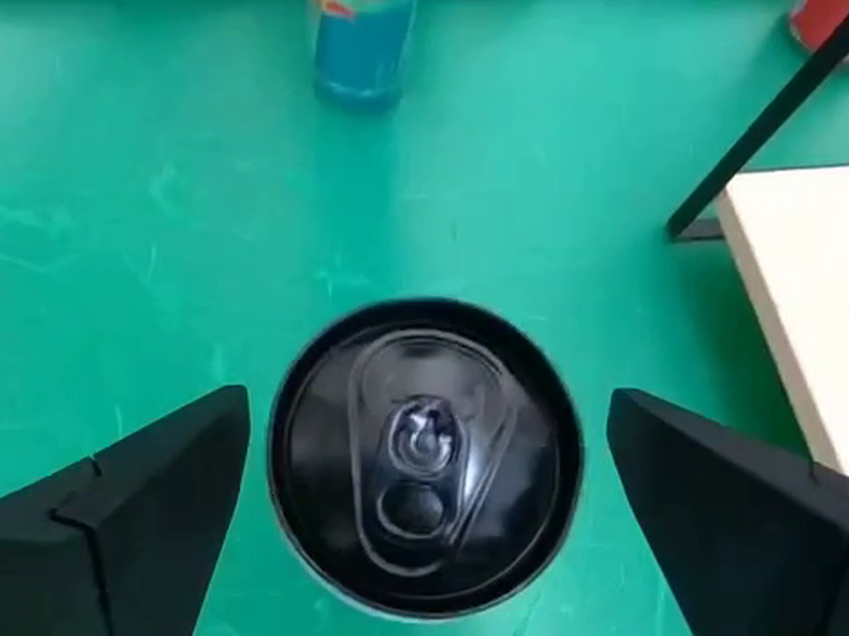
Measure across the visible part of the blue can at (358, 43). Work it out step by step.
Actual size ≈ 4.9 cm
Opposite edges: (311, 43), (406, 43)
Size in pixels = 406 - 311 = 95 px
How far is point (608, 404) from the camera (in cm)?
26.8
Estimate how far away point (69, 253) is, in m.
0.28
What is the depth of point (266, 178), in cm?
30.3
